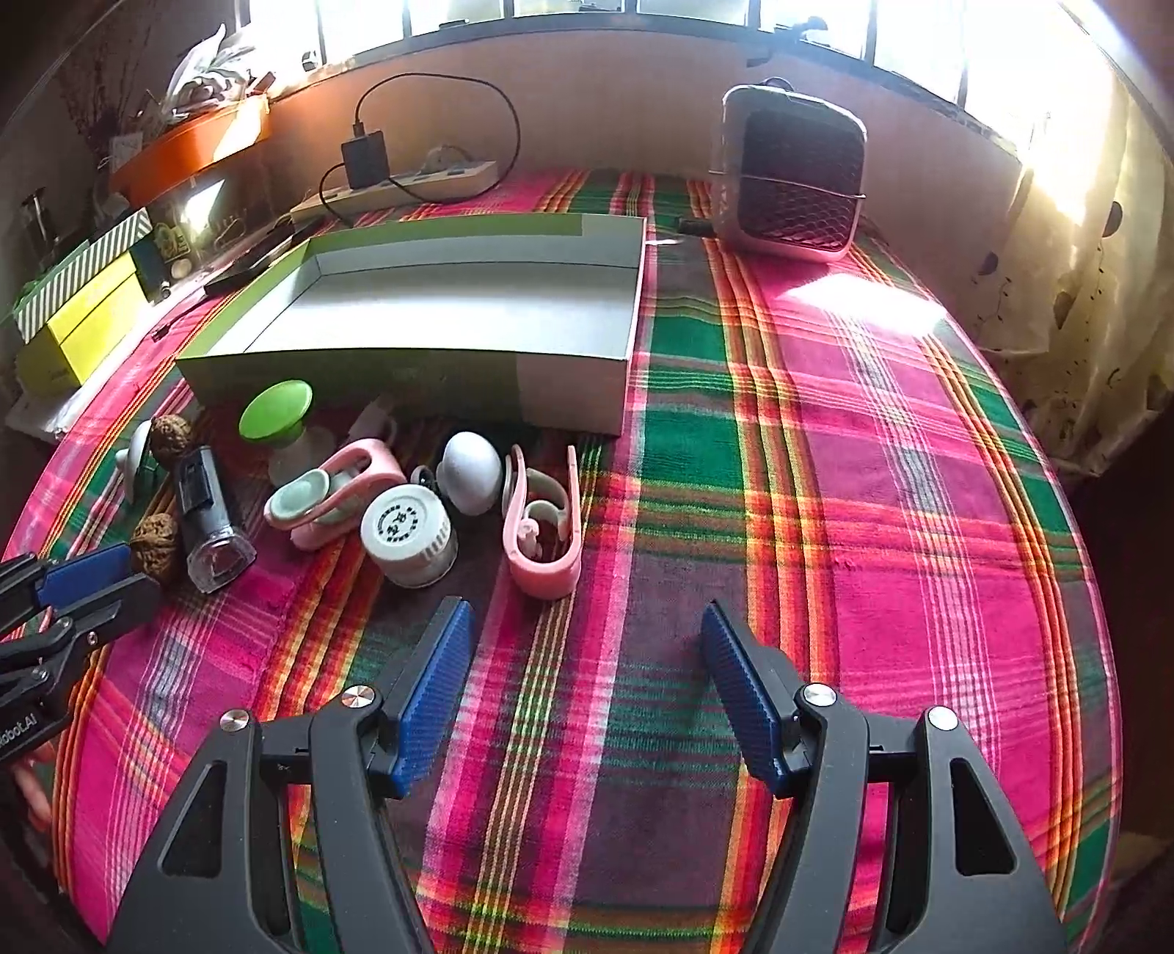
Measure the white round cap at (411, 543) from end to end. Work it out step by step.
Actual size ≈ 3.1 cm
Opposite edges: (388, 489), (429, 585)
Size in the image = √((429 − 388)² + (585 − 489)²) = 104 px
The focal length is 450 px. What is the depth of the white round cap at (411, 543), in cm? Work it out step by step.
Distance from the camera = focal length × actual size / size in the image = 450 × 3.1 / 104 = 13.4 cm
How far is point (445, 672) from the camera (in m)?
0.092
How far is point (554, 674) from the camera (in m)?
0.116
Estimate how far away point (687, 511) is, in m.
0.147
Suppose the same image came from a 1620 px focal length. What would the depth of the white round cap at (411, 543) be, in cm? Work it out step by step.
Distance from the camera = focal length × actual size / size in the image = 1620 × 3.1 / 104 = 48.3 cm
